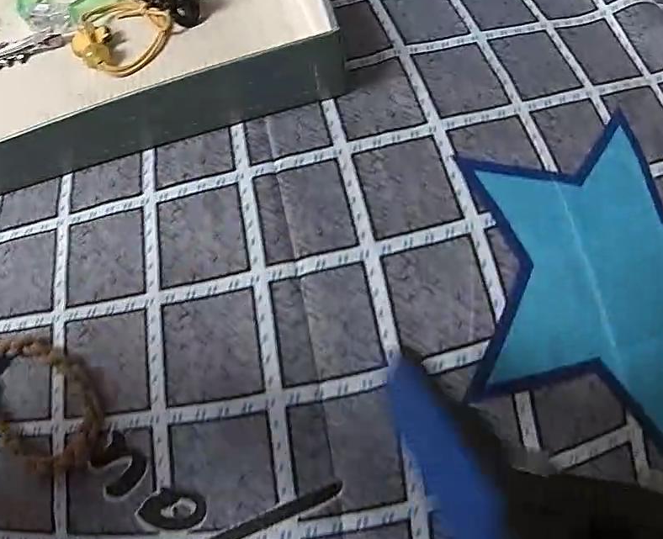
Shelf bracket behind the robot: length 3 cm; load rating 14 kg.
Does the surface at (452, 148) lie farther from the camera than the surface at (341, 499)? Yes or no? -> yes
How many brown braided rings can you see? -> I can see one brown braided ring.
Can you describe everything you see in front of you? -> I see a surface covered in a grey and white grid pattern, with a large light blue star outlined in dark blue on the right. A shallow box with a pale inside holds a yellow looped item and other small things at the top left, and a brown braided ring lies at the lower left. A blurry blue and black part, likely my gripper, reaches in from the bottom right.
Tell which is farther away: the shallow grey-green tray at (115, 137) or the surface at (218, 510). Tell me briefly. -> The shallow grey-green tray at (115, 137).
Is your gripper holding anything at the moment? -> No, I can't see anything held in my gripper.
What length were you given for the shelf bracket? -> The shelf bracket's length was given as 3 cm.
